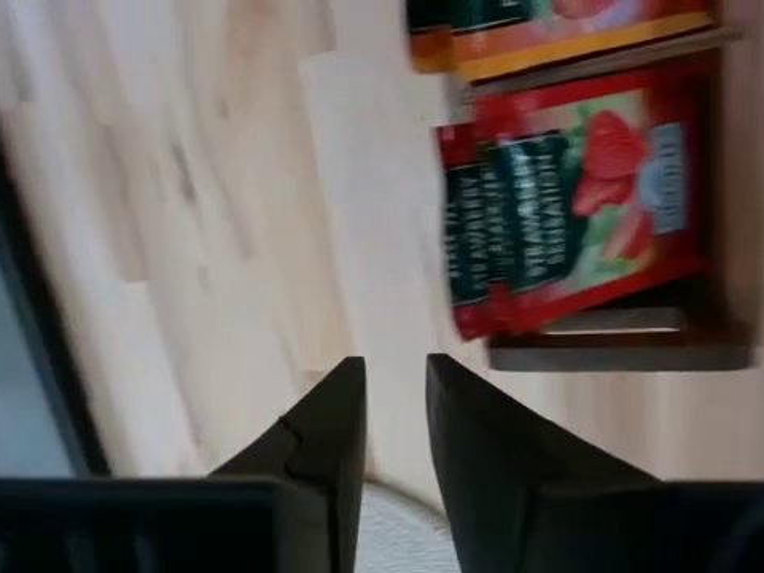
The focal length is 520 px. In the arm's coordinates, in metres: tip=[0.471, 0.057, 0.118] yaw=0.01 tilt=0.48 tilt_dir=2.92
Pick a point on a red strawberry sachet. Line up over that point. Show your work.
Red strawberry sachet: at (588, 142)
Spot straight below the gripper: (467, 315)
Offset right in the picture ≈ 0.029 m
Offset up in the picture ≈ 0.051 m
Picture right, in the arm's axes = (cos(yaw), sin(yaw)) = (cos(0.01), sin(0.01)) = (1.000, 0.010)
Picture up, in the arm's axes = (-sin(yaw), cos(yaw)) = (-0.010, 1.000)
Move = offset right × picture right + offset up × picture up = 0.029 × (1.000, 0.010) + 0.051 × (-0.010, 1.000) = (0.028, 0.051) m
New position = tip + move = (0.471, 0.057) + (0.028, 0.051) = (0.499, 0.108) m
Length of the move = √(0.028² + 0.051²) = 0.058 m
Lined up already (within 0.02 m)? 0.058 ≥ 0.02, so no
